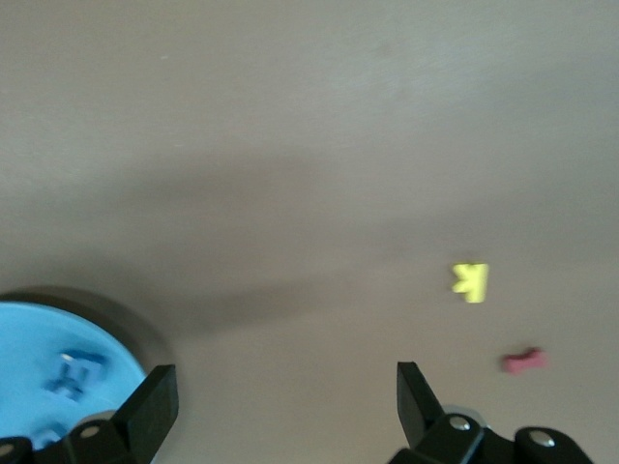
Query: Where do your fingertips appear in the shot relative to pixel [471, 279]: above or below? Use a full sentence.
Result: The fingertips appear below pixel [471, 279] in the shot.
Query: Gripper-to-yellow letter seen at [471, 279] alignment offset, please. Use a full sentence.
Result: The move is 5.4 in to the right and 0.3 in up.
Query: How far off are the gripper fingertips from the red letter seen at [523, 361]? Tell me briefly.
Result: roughly 9.9 in
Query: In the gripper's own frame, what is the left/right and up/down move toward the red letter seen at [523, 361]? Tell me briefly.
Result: Go 7.7 in to the right and 2.7 in down.
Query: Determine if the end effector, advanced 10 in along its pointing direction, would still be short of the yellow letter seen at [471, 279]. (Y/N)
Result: N
